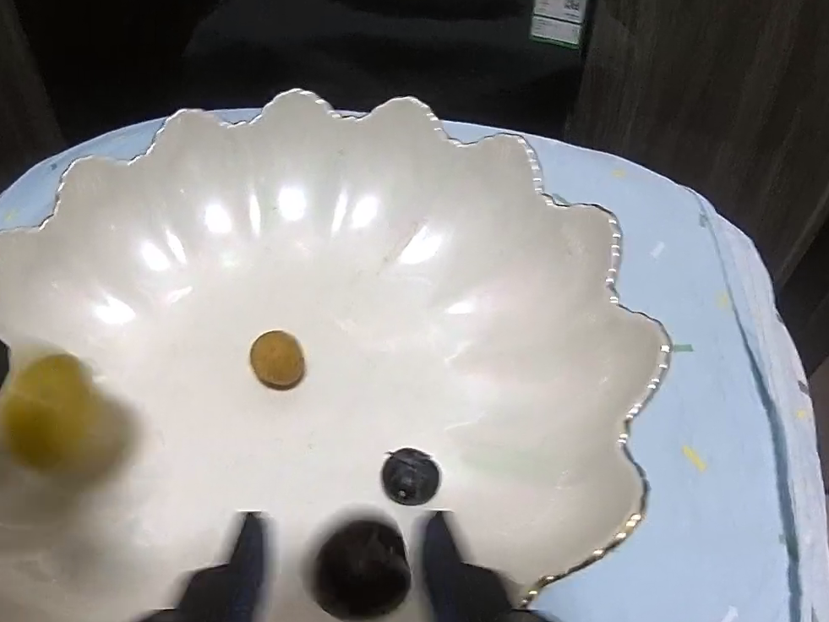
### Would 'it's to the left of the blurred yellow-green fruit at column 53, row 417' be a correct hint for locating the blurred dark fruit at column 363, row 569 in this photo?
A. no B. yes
A. no

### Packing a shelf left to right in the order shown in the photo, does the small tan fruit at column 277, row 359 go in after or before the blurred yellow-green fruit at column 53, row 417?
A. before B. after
B. after

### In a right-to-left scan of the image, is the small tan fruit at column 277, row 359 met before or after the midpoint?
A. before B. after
B. after

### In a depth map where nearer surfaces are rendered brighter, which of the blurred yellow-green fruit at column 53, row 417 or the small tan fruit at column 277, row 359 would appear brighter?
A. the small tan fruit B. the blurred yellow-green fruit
B. the blurred yellow-green fruit

